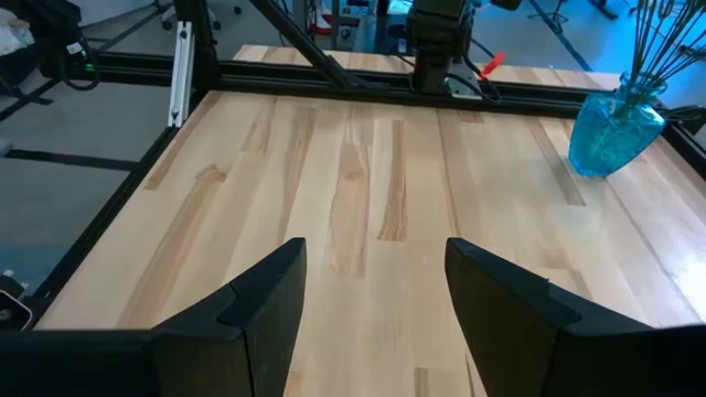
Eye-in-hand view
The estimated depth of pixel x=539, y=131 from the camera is 54.3 cm.
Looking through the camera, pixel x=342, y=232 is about 38.5 cm away.
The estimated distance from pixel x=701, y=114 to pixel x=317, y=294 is 64.2 cm.
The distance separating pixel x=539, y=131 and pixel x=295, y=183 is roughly 38.1 cm.
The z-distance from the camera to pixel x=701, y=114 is 54.2 cm.
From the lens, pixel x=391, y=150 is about 49.3 cm away.
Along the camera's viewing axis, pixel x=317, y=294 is 33.0 cm out.
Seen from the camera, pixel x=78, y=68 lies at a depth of 59.3 cm.
